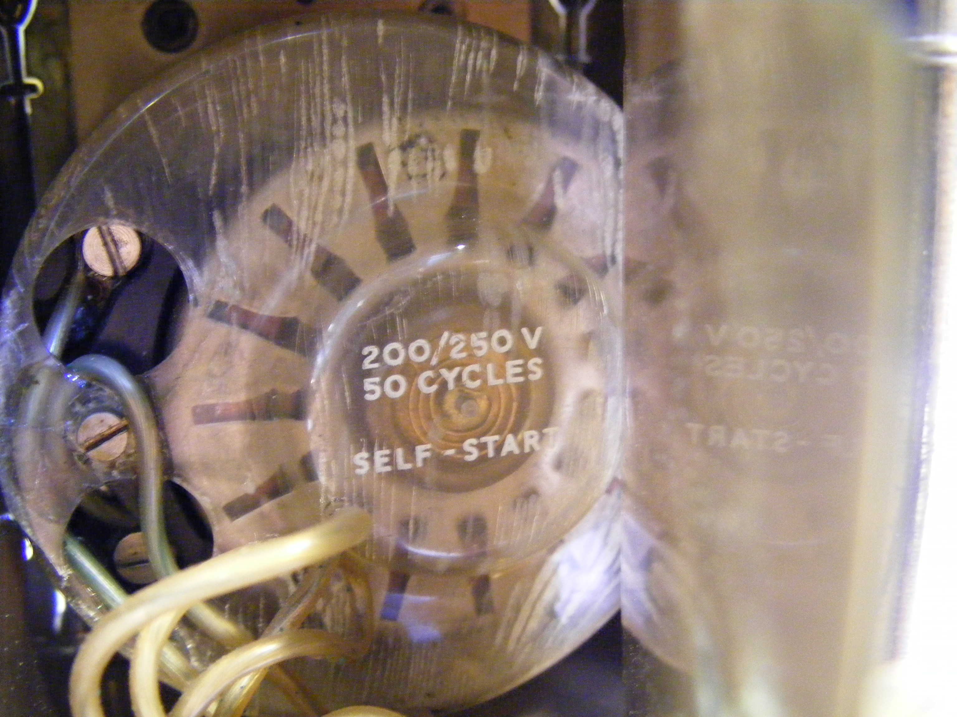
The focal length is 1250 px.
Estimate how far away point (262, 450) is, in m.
0.126
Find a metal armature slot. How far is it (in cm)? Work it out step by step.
Pixel: (384, 207)
Edge pixels: (362, 145), (401, 257)
Size in pixels = √((401 − 362)² + (257 − 145)²) = 119 px
Real size ≈ 1.2 cm
Depth = focal length × real size ÷ size in pixels = 1250 × 1.2 ÷ 119 = 12.6 cm
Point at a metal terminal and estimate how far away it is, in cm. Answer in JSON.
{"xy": [112, 250], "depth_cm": 12.6}
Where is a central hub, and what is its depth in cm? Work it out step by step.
Pixel: (449, 380)
Edge pixels: (445, 270), (454, 490)
Size in pixels = √((454 − 445)² + (490 − 270)²) = 220 px
Real size ≈ 2.3 cm
Depth = focal length × real size ÷ size in pixels = 1250 × 2.3 ÷ 220 = 13.1 cm
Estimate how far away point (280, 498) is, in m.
0.128
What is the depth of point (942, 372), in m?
0.108
